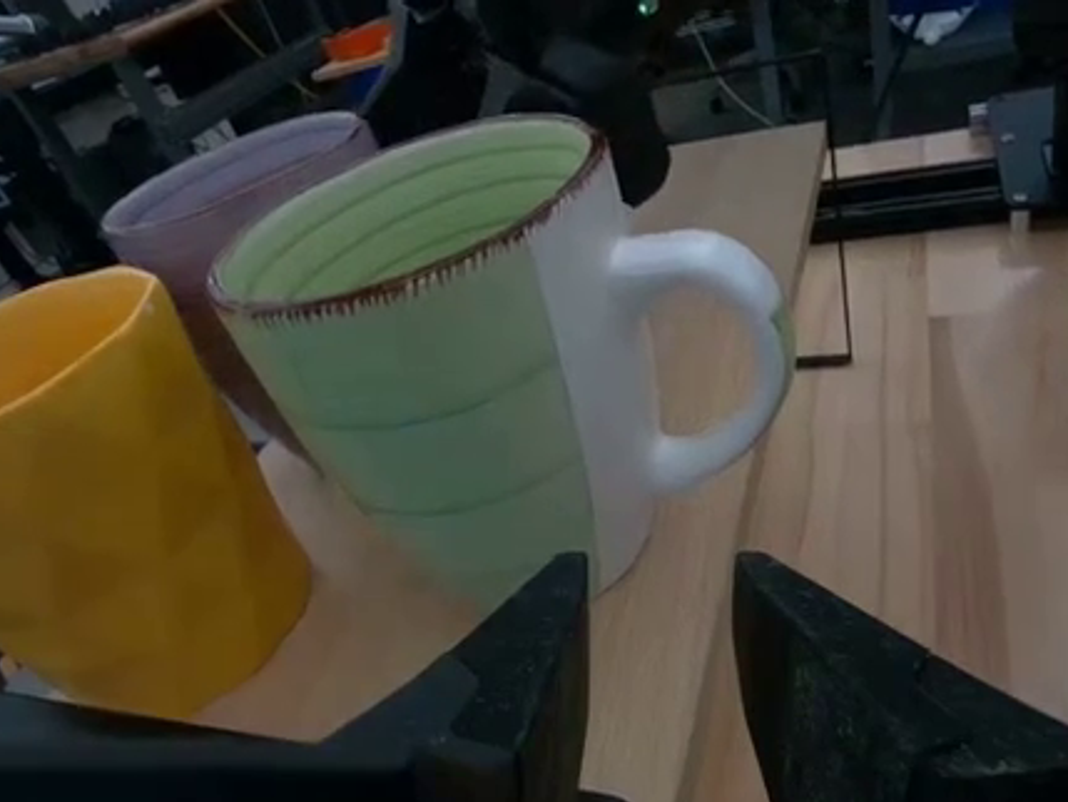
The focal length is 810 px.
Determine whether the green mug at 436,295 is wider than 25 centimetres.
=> no
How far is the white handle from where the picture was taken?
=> 15.8 centimetres
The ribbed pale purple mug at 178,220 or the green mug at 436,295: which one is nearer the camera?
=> the green mug
